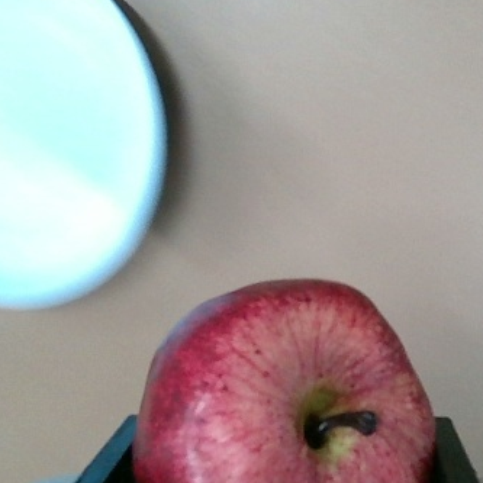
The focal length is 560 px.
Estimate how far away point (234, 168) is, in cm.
31.6
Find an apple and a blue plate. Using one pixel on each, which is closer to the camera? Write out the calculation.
Apple: at (285, 443), depth ≈ 11.4 cm
Blue plate: at (10, 109), depth ≈ 32.0 cm
Depths: 11.4 < 32.0
Closer to the camera: apple
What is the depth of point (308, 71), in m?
0.300
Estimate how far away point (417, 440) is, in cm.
12.9
